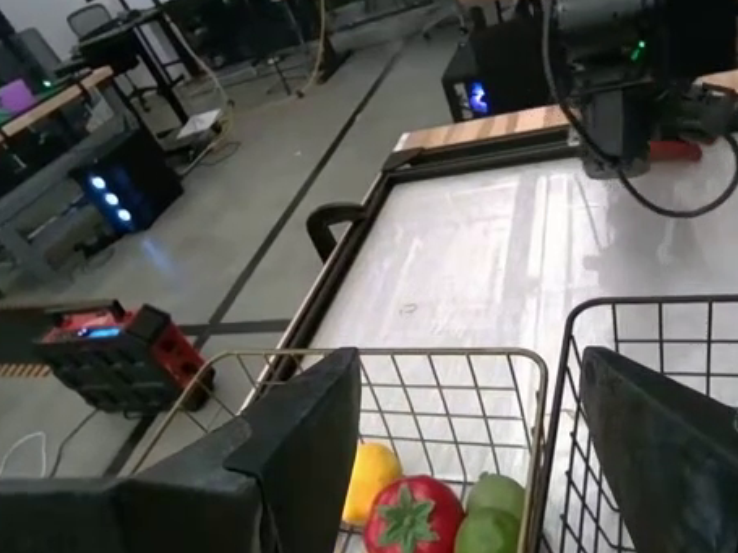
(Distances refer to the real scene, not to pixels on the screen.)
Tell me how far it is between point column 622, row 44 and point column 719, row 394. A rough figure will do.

roughly 28 cm

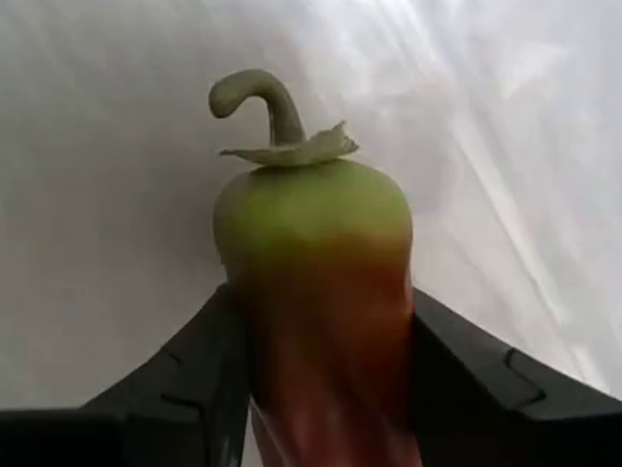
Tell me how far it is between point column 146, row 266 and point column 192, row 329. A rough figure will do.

roughly 4 cm

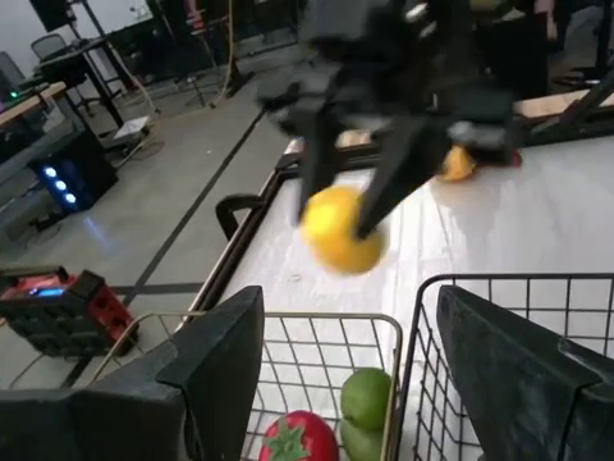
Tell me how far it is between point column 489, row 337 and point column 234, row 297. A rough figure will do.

roughly 6 cm

